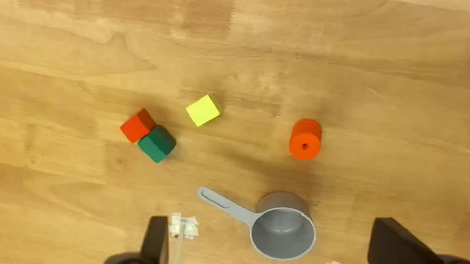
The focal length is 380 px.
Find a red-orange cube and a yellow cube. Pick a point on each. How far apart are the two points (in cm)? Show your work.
Red-orange cube: pixel (138, 125), depth ~ 49.1 cm
Yellow cube: pixel (203, 110), depth ~ 47.4 cm
Difference across the image ~ 8.6 cm
Depth difference = 49.1 - 47.4 = 1.7 cm
Distance = sqrt(difference across the image**2 + depth difference**2) = sqrt(8.6**2 + 1.7**2) = 8.8 cm
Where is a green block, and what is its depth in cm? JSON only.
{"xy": [157, 144], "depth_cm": 49.8}
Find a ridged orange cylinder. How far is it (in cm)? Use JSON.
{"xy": [305, 139], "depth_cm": 45.2}
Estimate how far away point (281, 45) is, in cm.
45.0
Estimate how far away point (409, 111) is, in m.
0.460
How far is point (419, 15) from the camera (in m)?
0.413
